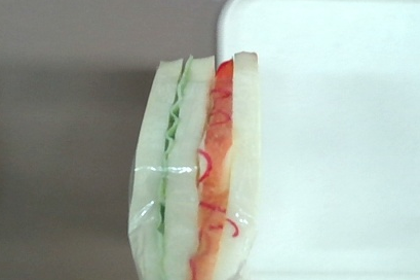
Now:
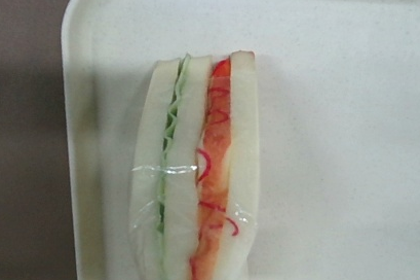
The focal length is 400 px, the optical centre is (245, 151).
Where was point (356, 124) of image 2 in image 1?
[396, 81]
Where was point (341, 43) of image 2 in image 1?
[388, 29]
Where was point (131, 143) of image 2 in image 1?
hidden
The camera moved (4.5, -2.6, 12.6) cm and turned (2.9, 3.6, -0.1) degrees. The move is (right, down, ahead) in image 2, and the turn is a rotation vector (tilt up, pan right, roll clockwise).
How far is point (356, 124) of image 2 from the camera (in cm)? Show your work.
Same point in image 1: (396, 81)
Lens distortion: small
Without the rotation = (396, 81) rotated by (-2.9, -3.6, 0.1) degrees = (367, 103)
Disparity in y = 103 − 124 = -21 px
Pixels from centre = 103 − 151 = -48 px
Depth = (focal length × move down − pixels from centre × move ahead) ÷ disparity = (400 × (-2.6) − (-48) × 12.6) ÷ (-21) = (-1040 − (-604.8)) ÷ (-21) = -435.2 ÷ (-21) = 20.7 cm
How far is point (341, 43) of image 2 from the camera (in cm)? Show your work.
Same point in image 1: (388, 29)
Lens distortion: small
Without the rotation = (388, 29) rotated by (-2.9, -3.6, 0.1) degrees = (359, 53)
Disparity in x = 359 − 341 = 18 px
Pixels from centre = 359 − 245 = 114 px
Depth = (focal length × move right − pixels from centre × move ahead) ÷ disparity = (400 × 4.5 − 114 × 12.6) ÷ 18 = (1800 − 1436.4) ÷ 18 = 363.6 ÷ 18 = 20.2 cm
